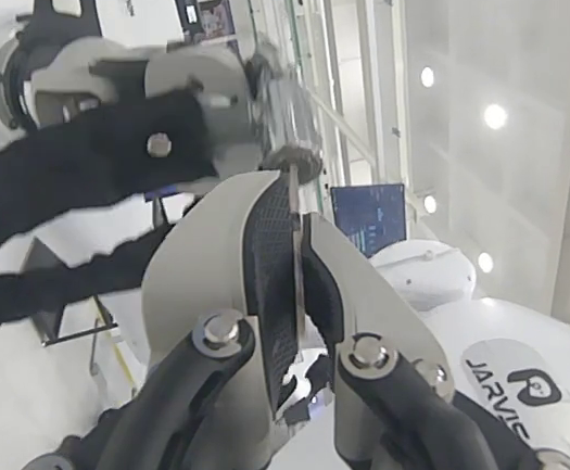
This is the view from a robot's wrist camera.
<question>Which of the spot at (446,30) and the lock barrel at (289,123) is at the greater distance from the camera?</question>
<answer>The spot at (446,30)</answer>
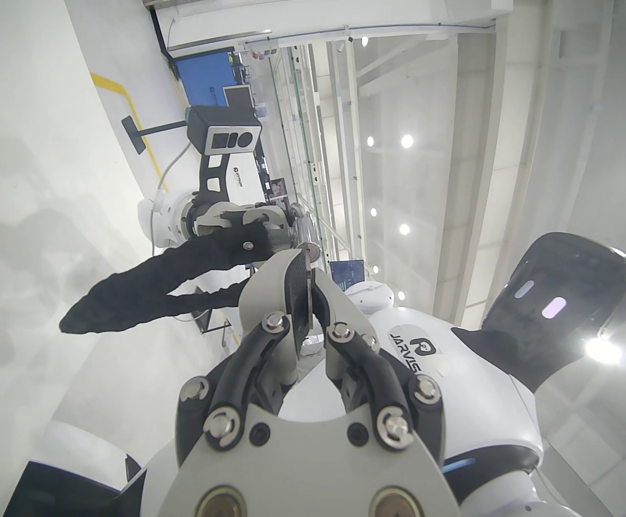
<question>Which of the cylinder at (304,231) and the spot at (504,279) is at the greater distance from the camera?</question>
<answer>The spot at (504,279)</answer>
